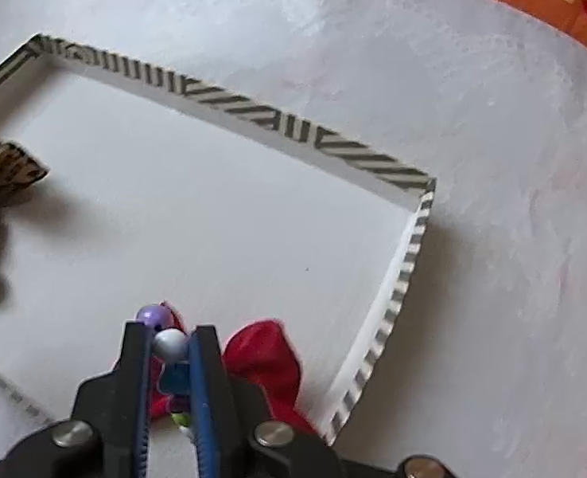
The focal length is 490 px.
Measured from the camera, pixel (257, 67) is 34 centimeters away.
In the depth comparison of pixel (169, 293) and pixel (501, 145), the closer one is pixel (169, 293).
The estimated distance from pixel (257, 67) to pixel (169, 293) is 18 centimeters.
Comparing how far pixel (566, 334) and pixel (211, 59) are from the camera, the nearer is pixel (566, 334).
